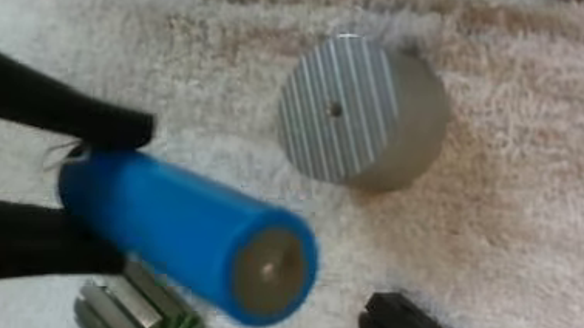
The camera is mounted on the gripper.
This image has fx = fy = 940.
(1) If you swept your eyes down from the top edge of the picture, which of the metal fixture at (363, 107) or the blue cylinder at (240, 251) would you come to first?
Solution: the metal fixture
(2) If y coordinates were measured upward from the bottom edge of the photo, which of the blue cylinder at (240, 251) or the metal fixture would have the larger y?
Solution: the metal fixture
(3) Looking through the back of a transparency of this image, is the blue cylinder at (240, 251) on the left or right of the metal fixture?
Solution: right
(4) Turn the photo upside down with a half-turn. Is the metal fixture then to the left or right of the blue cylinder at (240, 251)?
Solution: left
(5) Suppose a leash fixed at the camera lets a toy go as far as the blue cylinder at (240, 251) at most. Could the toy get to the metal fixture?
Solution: no
